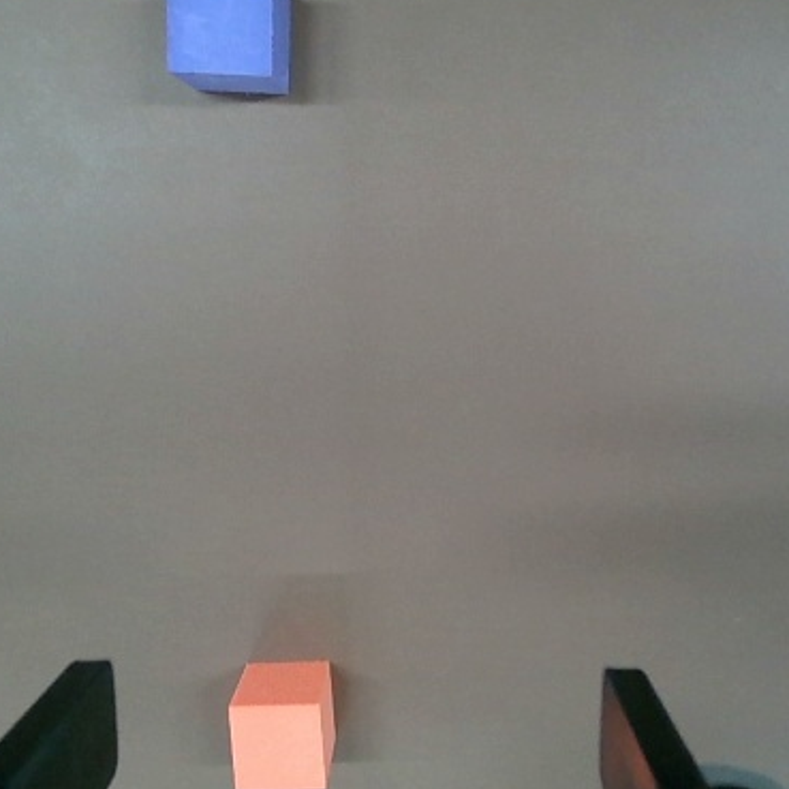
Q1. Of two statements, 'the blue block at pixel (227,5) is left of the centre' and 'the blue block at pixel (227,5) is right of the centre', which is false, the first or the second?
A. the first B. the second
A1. B.

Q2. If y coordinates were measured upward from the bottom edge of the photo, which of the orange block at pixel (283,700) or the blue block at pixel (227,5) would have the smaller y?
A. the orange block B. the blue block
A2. A.

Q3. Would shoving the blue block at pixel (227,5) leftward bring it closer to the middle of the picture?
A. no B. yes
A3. A.

